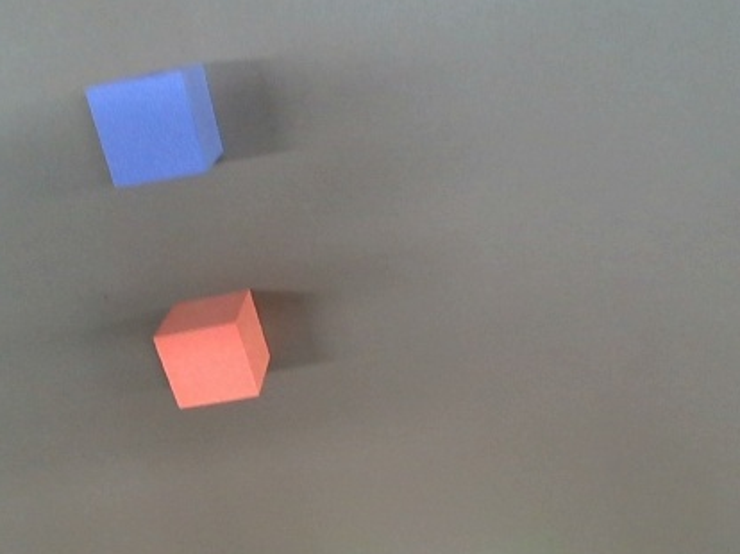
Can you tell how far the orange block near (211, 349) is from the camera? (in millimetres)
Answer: 487 millimetres
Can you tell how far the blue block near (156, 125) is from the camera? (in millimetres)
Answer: 414 millimetres
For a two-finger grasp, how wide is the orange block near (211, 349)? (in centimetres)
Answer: 7.8 centimetres
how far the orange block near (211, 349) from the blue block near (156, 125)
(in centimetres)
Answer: 15.4 centimetres
